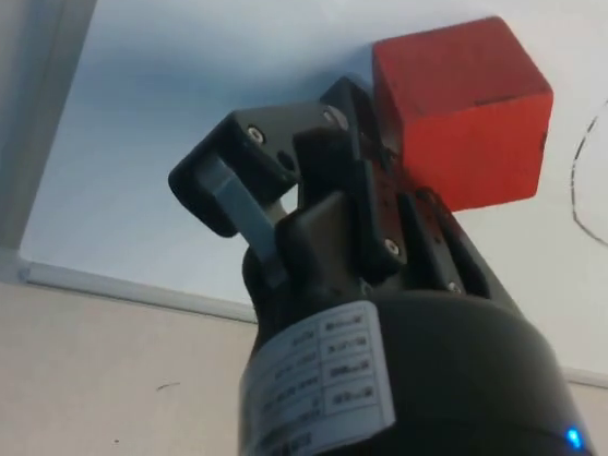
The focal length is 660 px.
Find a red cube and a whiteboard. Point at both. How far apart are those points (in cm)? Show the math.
Red cube: at (466, 98), depth ~ 22.4 cm
Whiteboard: at (213, 24), depth ~ 25.4 cm
Gap across the image ~ 9.3 cm
Depth gap = 25.4 - 22.4 = 3.0 cm
Distance = sqrt(gap across the image**2 + depth gap**2) = sqrt(9.3**2 + 3.0**2) = 9.8 cm
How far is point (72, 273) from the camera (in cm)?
34.0
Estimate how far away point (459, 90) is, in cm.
23.0
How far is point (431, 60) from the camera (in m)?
0.246
